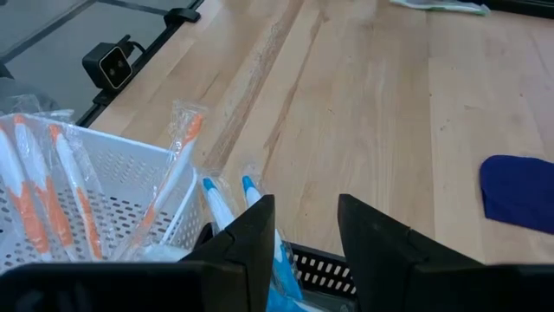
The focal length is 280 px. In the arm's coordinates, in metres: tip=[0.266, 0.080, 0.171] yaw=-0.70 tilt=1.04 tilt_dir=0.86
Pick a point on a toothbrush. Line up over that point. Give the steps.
Toothbrush: pixel (28, 146)
Going straight down, the gripper lands at: (290, 286)
Error right in the picture ≈ -0.219 m
Error up in the picture ≈ 0.097 m
Picture right, in the arm's axes = (cos(yaw), sin(yaw)) = (cos(-0.70), sin(-0.70)) = (0.765, -0.644)
Picture up, in the arm's axes = (-sin(yaw), cos(yaw)) = (0.644, 0.765)
Move = error right × picture right + error up × picture up = -0.219 × (0.765, -0.644) + 0.097 × (0.644, 0.765) = (-0.105, 0.215) m
Target = tip + move = (0.266, 0.080) + (-0.105, 0.215) = (0.161, 0.295) m
Length of the move = √((-0.105)² + 0.215²) = 0.239 m
Lined up before the move (within 0.02 m)? 0.239 ≥ 0.02, so no
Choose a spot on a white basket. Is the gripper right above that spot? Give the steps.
White basket: pixel (127, 160)
Going straight down, the gripper lands at: (290, 286)
Error right in the picture ≈ -0.142 m
Error up in the picture ≈ 0.096 m
Picture right, in the arm's axes = (cos(yaw), sin(yaw)) = (cos(-0.70), sin(-0.70)) = (0.765, -0.644)
Picture up, in the arm's axes = (-sin(yaw), cos(yaw)) = (0.644, 0.765)
Move = error right × picture right + error up × picture up = -0.142 × (0.765, -0.644) + 0.096 × (0.644, 0.765) = (-0.047, 0.165) m
Target = tip + move = (0.266, 0.080) + (-0.047, 0.165) = (0.219, 0.245) m
Length of the move = √((-0.047)² + 0.165²) = 0.172 m
Lined up (within 0.02 m)? 0.172 ≥ 0.02, so no
